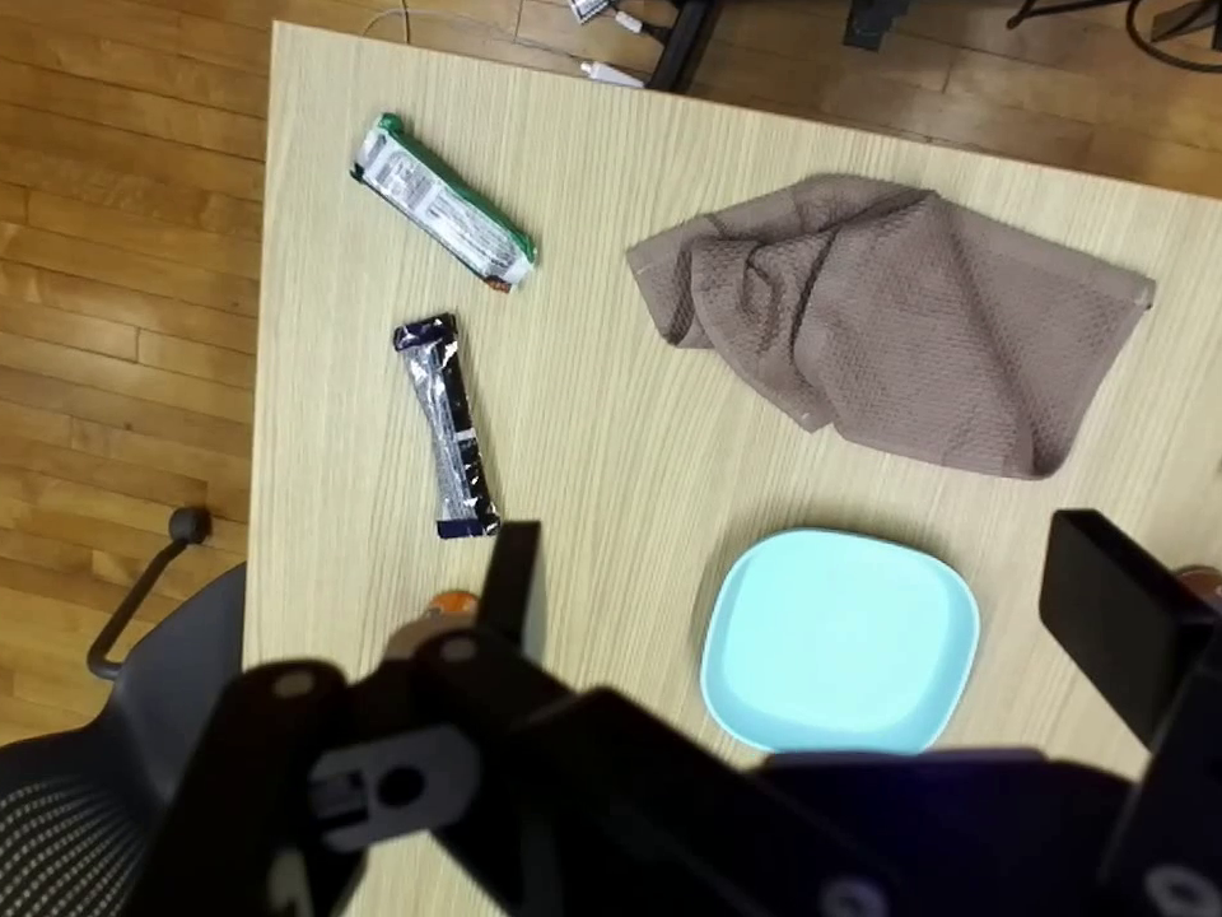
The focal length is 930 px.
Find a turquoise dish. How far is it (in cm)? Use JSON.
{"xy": [842, 641], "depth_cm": 69.5}
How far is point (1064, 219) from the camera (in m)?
0.585
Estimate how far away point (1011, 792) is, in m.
0.089
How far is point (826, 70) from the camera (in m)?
1.257
